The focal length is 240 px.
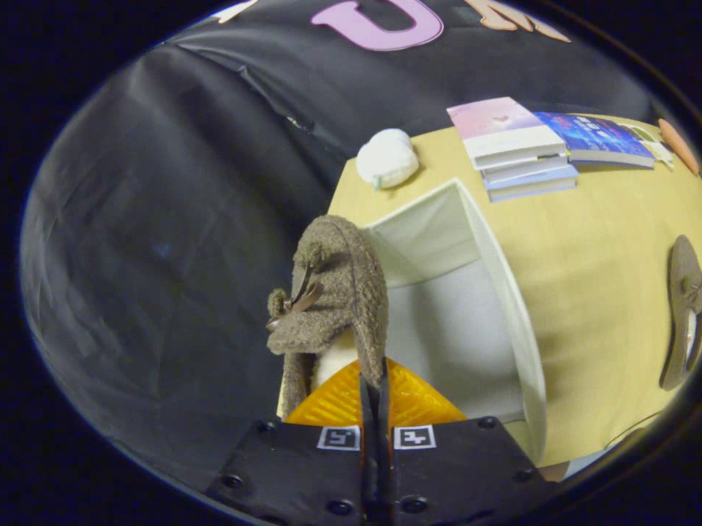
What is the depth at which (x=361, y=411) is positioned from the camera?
83 mm

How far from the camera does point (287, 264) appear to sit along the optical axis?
633 millimetres

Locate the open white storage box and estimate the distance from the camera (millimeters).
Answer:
(488, 292), 272 millimeters

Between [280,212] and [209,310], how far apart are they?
35.4 centimetres

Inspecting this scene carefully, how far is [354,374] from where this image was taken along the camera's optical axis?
0.383 ft

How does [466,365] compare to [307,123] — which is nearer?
[466,365]

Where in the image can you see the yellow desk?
[597, 292]

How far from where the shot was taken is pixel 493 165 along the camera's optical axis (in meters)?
0.277

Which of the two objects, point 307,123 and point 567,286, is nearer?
point 567,286

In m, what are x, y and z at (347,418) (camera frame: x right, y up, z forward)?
(-0.004, -0.072, 0.077)

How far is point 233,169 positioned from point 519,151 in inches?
24.30

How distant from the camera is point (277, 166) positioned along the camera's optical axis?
640mm

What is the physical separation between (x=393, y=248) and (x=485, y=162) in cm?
21.2

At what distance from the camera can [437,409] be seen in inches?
3.07

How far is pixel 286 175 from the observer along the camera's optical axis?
66.6 cm

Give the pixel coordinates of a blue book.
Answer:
(597, 138)

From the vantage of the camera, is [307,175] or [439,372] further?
[307,175]

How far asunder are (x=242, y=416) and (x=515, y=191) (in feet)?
2.605

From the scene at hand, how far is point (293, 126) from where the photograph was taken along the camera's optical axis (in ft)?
2.225

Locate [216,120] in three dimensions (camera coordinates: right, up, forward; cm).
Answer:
(-38.8, 45.1, 46.7)
